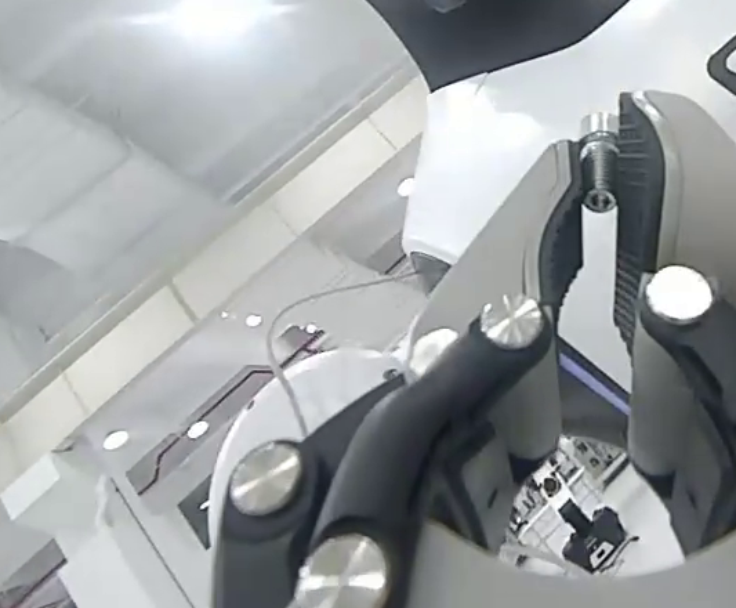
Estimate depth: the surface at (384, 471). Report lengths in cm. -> Roughly 7.7 centimetres from the viewpoint.
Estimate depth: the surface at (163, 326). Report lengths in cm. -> Roughly 500.9 centimetres from the viewpoint.
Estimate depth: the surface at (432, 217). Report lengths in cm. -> Roughly 34.3 centimetres from the viewpoint.
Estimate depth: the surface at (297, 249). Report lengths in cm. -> Roughly 472.8 centimetres from the viewpoint.
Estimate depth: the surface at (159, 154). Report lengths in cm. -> Roughly 453.4 centimetres from the viewpoint.
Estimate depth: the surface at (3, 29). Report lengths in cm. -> Roughly 346.8 centimetres from the viewpoint.
